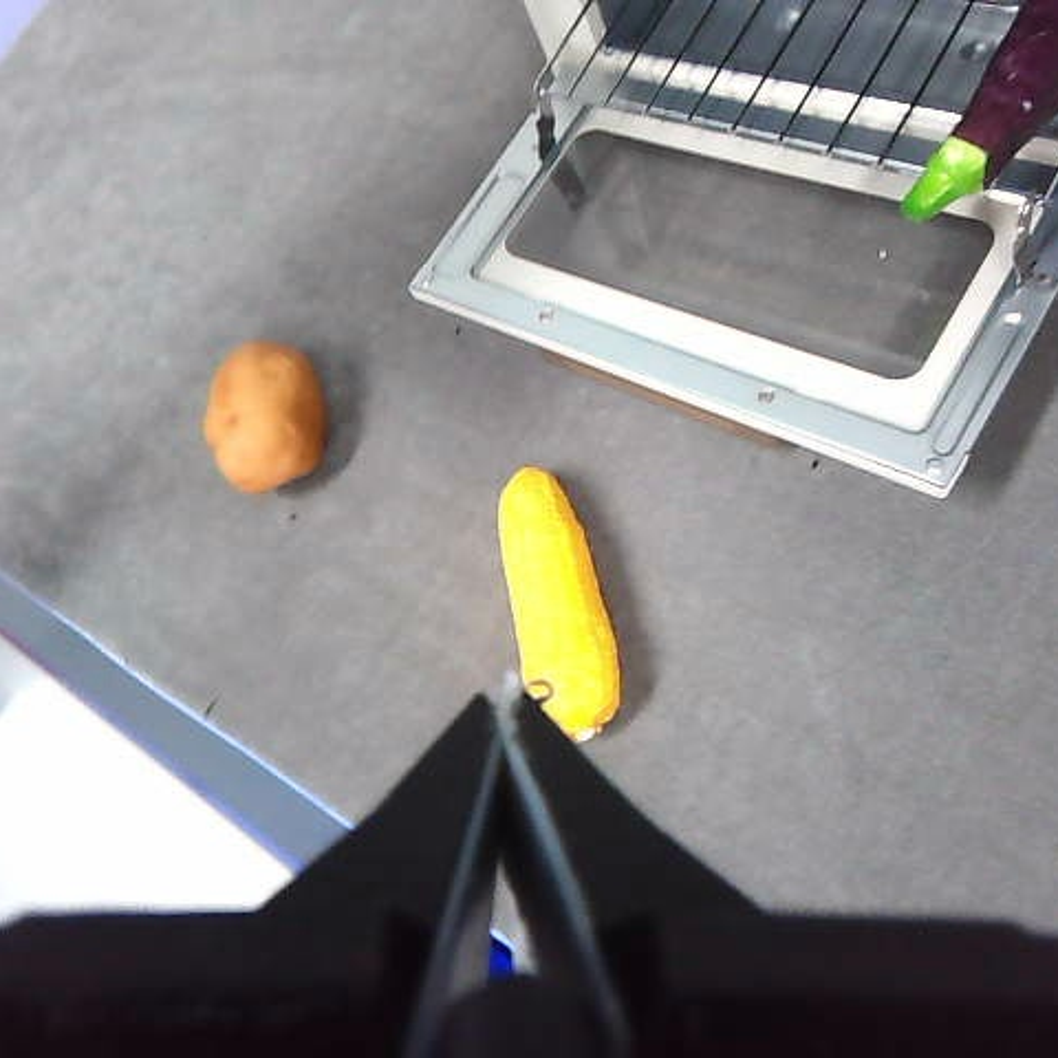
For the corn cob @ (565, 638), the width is 4 cm.
